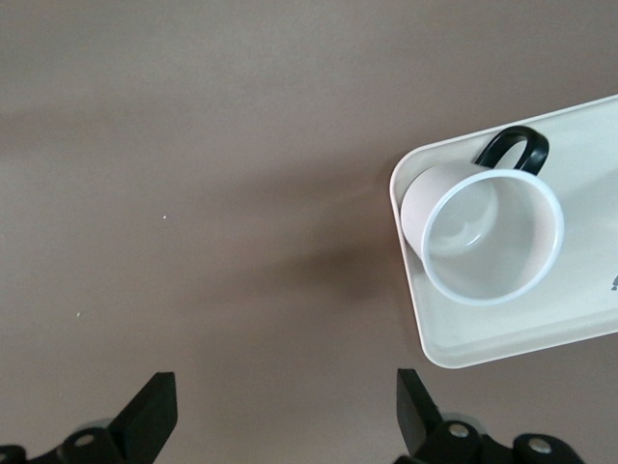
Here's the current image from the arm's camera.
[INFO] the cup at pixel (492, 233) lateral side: right
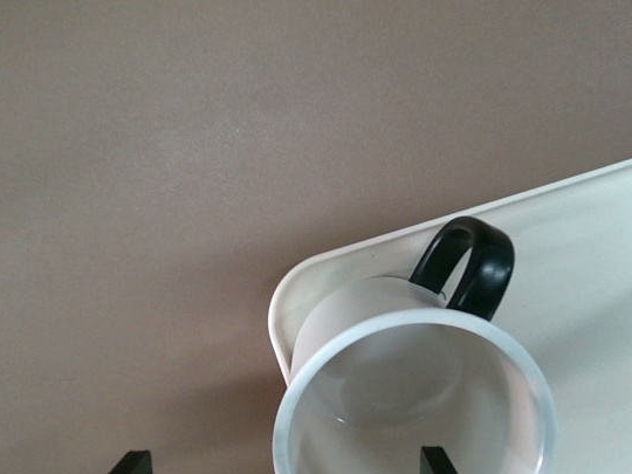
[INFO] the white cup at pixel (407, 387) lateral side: right
